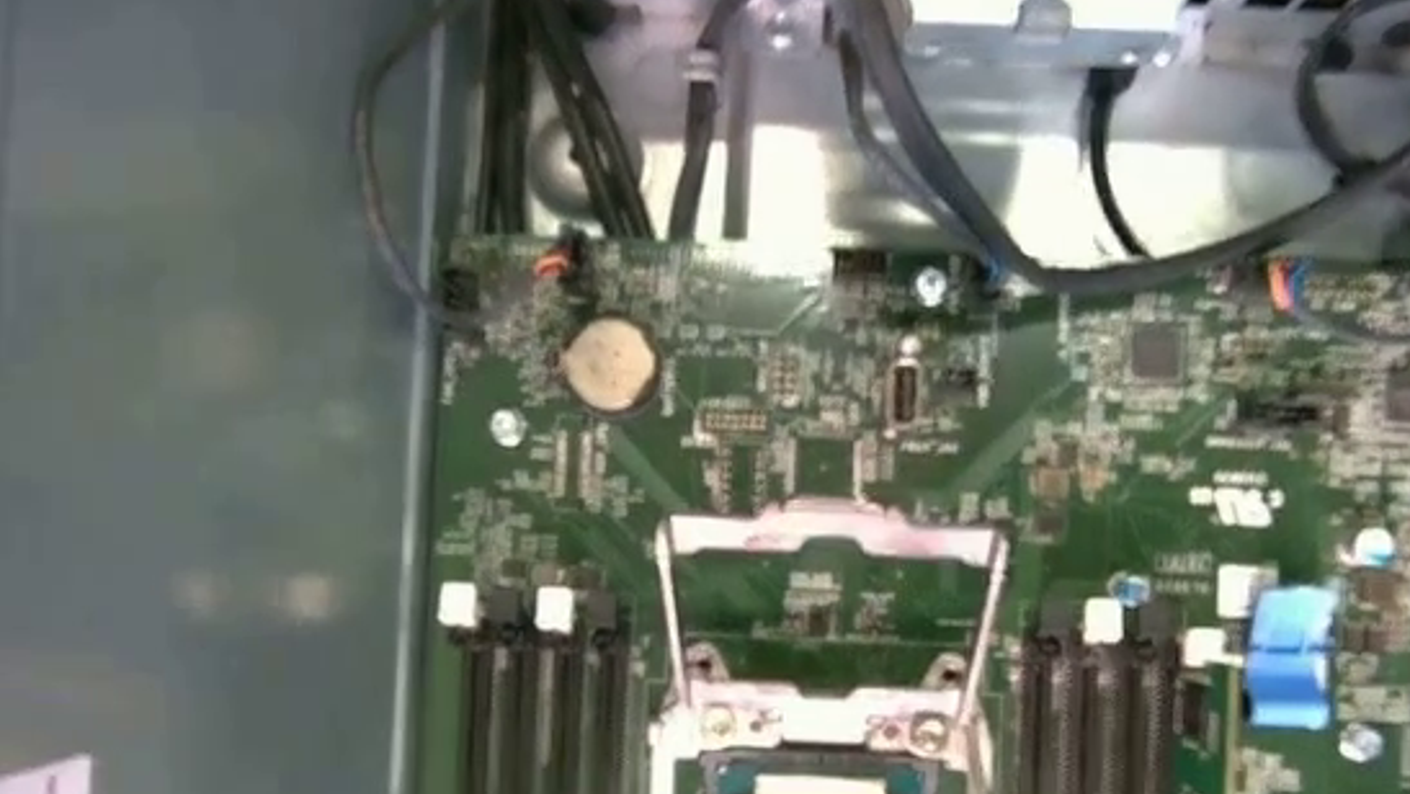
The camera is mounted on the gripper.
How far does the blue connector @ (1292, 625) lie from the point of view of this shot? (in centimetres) 22.4 centimetres
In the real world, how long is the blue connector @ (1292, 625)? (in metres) 0.031 metres
